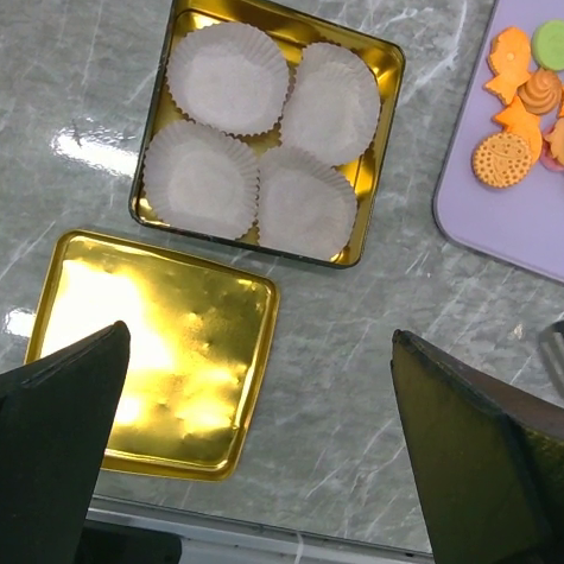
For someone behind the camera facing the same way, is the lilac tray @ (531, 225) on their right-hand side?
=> yes
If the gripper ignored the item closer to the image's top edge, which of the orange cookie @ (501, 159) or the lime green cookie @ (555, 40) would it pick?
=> the orange cookie
